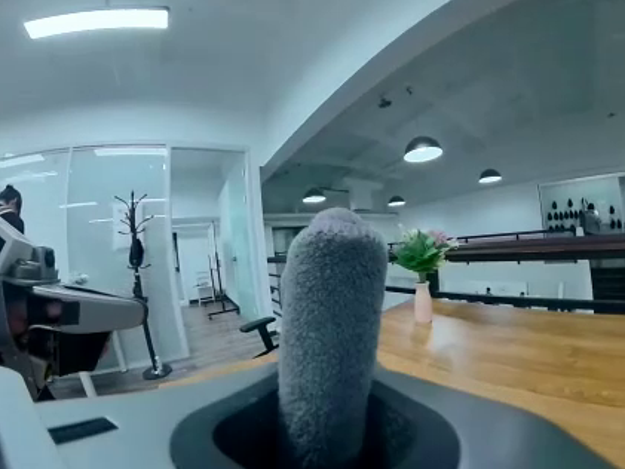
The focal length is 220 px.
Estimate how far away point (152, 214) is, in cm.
200.3
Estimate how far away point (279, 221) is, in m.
5.200
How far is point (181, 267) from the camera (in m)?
4.244
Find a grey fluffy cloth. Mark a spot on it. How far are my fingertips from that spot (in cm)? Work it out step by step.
Where the fingertips would meet: pixel (313, 354), depth: about 10.7 cm
Grey fluffy cloth: pixel (334, 275), depth: about 6.8 cm
Forward = object depth - fingertip depth = 6.8 - 10.7 = -3.9 cm
Right of the fingertips: about 0.9 cm
Down from the fingertips: about -4.5 cm
Total distance = sqrt(forward^2 + right^2 + down^2) = sqrt((-3.9)^2 + 0.9^2 + (-4.5)^2) = 6.0 cm
